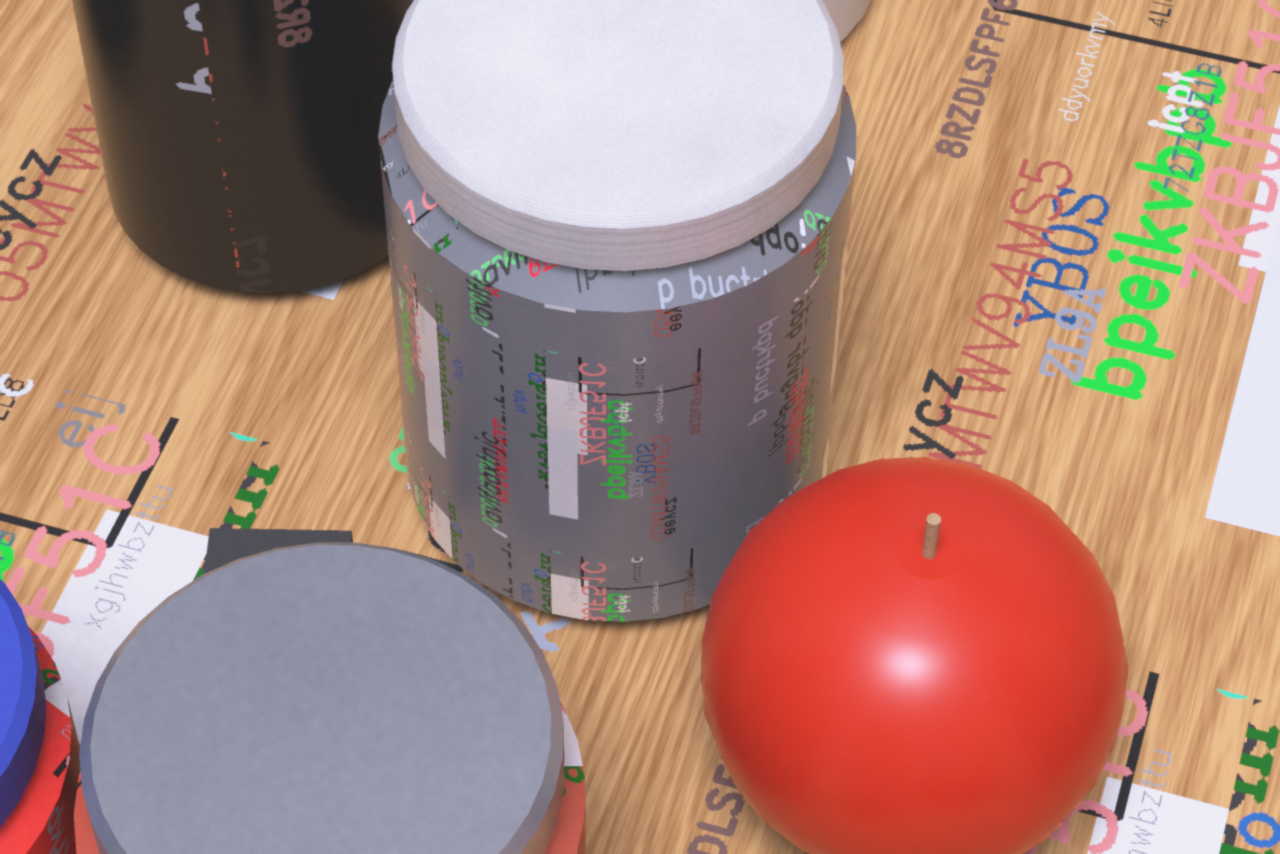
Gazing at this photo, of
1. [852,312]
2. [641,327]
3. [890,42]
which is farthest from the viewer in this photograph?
[890,42]

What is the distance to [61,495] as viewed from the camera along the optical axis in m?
0.631

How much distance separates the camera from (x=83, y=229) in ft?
2.222

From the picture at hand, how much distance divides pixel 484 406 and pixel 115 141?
0.418 ft

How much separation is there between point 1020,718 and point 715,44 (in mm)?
132

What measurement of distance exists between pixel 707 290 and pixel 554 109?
1.65 inches

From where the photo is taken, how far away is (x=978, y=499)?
0.544 meters

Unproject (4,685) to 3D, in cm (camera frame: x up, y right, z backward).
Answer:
(-4.2, -10.2, -48.5)

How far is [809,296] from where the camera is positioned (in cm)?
55.4

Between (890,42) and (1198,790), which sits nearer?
(1198,790)

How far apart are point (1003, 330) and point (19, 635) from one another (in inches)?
10.01

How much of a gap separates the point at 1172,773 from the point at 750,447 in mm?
107

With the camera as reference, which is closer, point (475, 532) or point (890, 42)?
point (475, 532)

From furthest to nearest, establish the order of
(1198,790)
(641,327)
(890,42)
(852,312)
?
(890,42), (852,312), (1198,790), (641,327)

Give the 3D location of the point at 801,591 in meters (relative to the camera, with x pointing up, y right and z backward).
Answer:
(-0.029, 0.029, -0.535)

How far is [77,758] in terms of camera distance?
0.510 m

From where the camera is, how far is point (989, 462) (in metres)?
0.638

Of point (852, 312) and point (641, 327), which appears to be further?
point (852, 312)

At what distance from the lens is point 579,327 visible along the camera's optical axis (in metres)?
0.534

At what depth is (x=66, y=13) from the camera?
0.720 meters

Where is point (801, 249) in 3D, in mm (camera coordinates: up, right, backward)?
(32, 29, -539)

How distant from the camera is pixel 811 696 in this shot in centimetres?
52.9

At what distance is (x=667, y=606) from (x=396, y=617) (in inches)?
4.69
